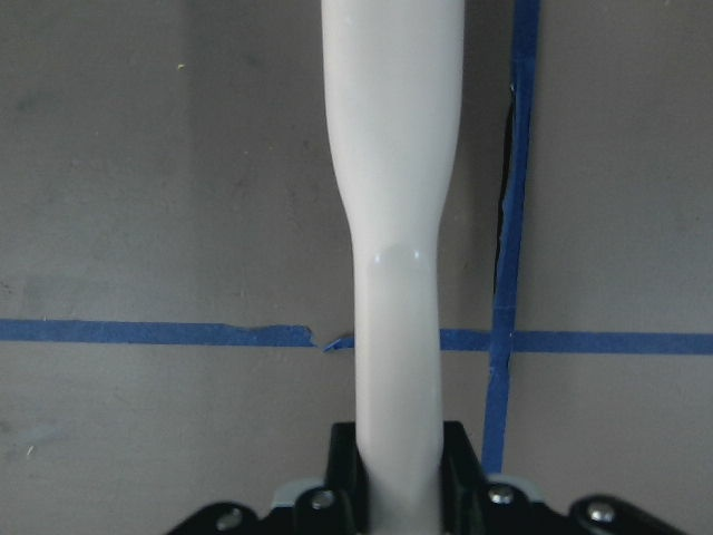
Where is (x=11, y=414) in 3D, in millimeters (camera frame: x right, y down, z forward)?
(-157, 66, 233)

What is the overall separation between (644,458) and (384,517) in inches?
6.20

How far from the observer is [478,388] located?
0.754 feet

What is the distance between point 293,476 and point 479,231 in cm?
13.9

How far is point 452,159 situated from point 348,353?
0.335 ft

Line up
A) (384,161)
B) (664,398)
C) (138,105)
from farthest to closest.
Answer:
(664,398), (138,105), (384,161)

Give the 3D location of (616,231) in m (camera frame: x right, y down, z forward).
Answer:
(0.108, -0.016, 0.216)

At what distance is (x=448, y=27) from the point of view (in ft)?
0.508

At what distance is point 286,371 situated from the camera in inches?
9.00

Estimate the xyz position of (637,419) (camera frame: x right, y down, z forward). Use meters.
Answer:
(0.127, 0.068, 0.233)

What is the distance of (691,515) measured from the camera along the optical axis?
9.56 inches

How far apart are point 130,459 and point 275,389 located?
0.249 ft

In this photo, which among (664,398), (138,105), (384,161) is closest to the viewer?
(384,161)

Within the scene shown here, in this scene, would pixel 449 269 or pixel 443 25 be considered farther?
pixel 449 269

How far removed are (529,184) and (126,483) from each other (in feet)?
0.736

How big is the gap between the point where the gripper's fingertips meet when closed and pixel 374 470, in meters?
0.019

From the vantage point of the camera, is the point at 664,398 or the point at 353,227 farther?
the point at 664,398

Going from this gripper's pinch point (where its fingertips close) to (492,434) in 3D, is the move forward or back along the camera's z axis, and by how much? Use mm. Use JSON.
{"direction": "forward", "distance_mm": 74}

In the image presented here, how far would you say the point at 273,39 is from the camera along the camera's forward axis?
0.202 metres

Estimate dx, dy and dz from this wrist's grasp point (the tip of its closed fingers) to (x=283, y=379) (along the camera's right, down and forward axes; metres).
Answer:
(-0.045, -0.009, 0.069)

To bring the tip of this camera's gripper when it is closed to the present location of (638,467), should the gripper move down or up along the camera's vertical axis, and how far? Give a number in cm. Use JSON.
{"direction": "down", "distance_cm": 3.4}

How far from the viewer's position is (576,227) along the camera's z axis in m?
0.216

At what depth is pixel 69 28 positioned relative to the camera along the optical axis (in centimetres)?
20.1

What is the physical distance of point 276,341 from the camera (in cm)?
22.6

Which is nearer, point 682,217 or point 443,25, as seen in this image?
point 443,25

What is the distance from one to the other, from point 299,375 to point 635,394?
5.92 inches

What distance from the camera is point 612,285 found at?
0.725ft
